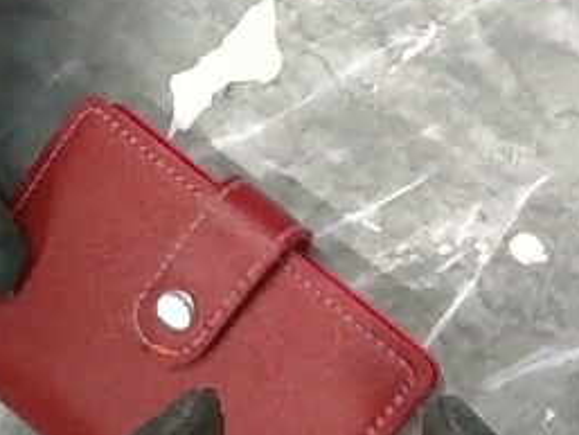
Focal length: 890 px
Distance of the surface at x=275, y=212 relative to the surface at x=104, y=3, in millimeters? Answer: Approx. 71 mm
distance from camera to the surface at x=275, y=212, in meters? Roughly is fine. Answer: Approx. 0.20 m
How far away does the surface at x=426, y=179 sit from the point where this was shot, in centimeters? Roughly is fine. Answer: Approx. 20 cm
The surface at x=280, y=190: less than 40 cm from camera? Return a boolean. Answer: True
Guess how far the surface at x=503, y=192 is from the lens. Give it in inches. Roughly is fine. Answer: Approx. 8 in
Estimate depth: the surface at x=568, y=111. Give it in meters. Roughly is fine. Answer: Approx. 0.19 m
